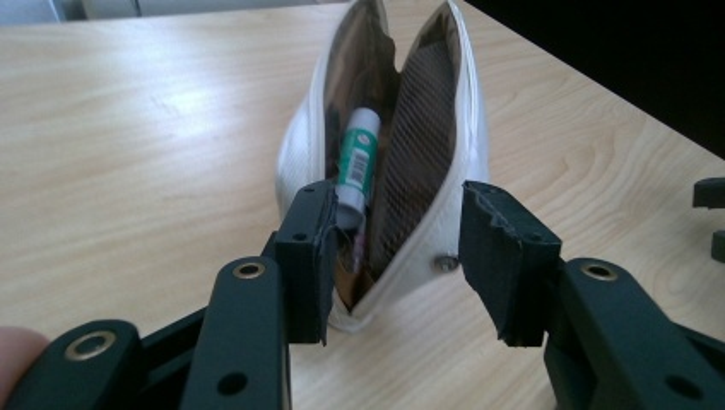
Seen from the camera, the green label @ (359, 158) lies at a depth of 0.24 m.
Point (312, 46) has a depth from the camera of 0.39 m.
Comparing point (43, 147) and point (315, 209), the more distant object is point (43, 147).
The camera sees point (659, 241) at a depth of 0.29 m.
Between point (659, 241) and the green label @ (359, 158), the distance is 0.25 m.
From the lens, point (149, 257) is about 0.20 m away.
